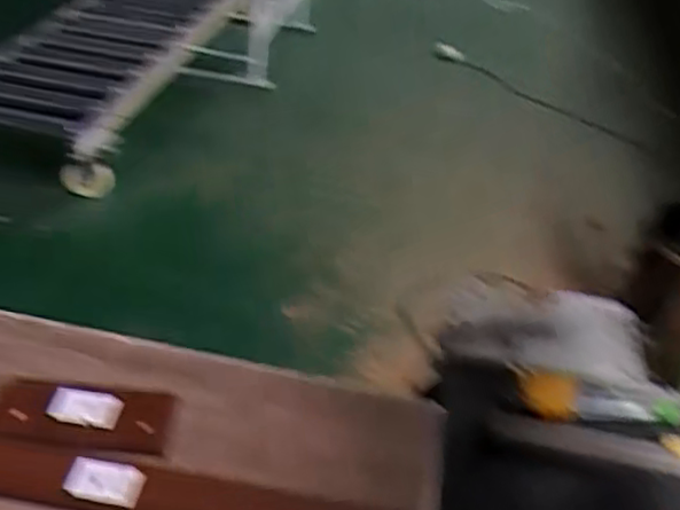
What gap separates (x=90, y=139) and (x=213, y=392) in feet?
6.886

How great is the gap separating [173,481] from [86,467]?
87 millimetres

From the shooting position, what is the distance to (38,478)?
0.720 metres

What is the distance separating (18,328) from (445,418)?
1.719 ft

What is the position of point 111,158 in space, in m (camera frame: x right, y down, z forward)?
(-0.848, -0.356, 2.770)

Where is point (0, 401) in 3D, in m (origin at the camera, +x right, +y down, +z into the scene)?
(-0.372, 0.160, 0.801)

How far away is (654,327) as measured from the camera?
3.241 feet

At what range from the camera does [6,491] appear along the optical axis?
0.711 metres

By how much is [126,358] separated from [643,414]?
24.21 inches

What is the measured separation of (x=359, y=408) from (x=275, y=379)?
106mm

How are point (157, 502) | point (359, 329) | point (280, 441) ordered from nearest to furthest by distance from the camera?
point (157, 502) → point (280, 441) → point (359, 329)

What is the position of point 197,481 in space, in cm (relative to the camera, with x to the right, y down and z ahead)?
(-14.6, 23.1, 75.6)

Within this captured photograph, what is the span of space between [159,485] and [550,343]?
0.521 metres

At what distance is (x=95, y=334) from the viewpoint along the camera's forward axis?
90.7 cm

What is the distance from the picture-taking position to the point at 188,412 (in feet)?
2.763

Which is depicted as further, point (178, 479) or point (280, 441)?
point (280, 441)

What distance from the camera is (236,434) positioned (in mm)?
842

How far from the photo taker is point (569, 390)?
2.973 feet

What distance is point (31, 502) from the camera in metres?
0.706

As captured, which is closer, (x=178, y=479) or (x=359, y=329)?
(x=178, y=479)

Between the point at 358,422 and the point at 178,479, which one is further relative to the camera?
the point at 358,422

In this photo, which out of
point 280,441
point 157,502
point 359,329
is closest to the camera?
point 157,502

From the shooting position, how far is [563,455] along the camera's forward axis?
0.849 metres
